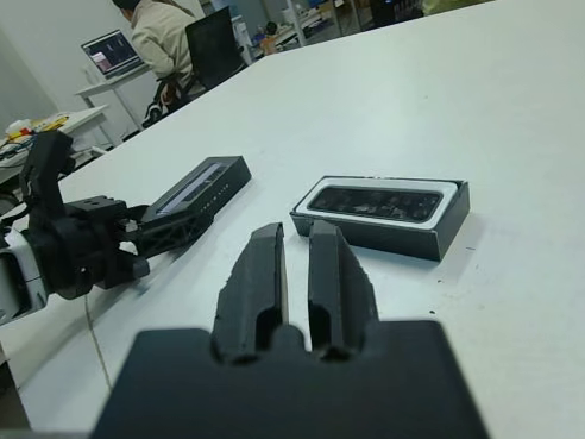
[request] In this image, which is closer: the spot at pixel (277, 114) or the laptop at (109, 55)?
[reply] the spot at pixel (277, 114)
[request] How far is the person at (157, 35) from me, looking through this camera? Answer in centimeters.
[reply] about 217.6 centimeters
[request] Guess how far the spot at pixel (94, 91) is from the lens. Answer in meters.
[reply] about 2.708 meters
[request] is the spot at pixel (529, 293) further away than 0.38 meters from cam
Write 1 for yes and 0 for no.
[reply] 0
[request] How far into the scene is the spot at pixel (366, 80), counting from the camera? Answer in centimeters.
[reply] about 50.0 centimeters
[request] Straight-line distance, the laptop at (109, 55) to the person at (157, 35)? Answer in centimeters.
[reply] about 78.2 centimeters
